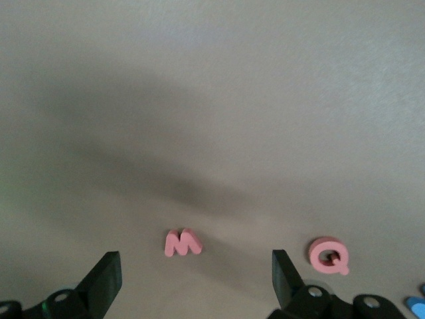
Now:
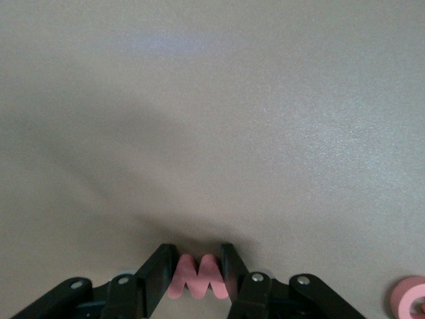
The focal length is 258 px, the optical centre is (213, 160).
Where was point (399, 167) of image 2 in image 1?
[306, 165]
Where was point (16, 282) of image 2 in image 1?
[81, 249]
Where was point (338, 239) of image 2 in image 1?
[268, 215]
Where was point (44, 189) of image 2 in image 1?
[85, 196]
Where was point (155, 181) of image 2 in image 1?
[146, 187]
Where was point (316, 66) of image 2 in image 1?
[237, 103]
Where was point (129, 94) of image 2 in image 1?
[121, 136]
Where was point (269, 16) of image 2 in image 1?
[200, 73]
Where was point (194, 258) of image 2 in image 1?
[178, 231]
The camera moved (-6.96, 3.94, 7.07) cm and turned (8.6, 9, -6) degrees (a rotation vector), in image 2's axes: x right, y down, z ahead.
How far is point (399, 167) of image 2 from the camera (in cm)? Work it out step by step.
Same point in image 1: (306, 165)
Lens distortion: small
With the camera's turn undone = (306, 165) rotated by (-8.6, -9, 6) degrees = (260, 211)
Shift in x = 260 - 399 = -139 px
Pixels from centre = 260 - 213 = 47 px
Depth = (focal length * move right - pixels from centre * move ahead) / shift = (258 * (-6.96) - 47 * 7.07) / (-139) = (-1795.68 - 332.29) / (-139) = -2127.97 / (-139) = 15.3 cm
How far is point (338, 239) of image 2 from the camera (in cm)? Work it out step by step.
Same point in image 1: (268, 215)
Lens distortion: small
With the camera's turn undone = (268, 215) rotated by (-8.6, -9, 6) degrees = (220, 259)
Shift in x = 220 - 338 = -118 px
Pixels from centre = 220 - 213 = 7 px
Depth = (focal length * move right - pixels from centre * move ahead) / shift = (258 * (-6.96) - 7 * 7.07) / (-118) = (-1795.68 - 49.49) / (-118) = -1845.17 / (-118) = 15.6 cm
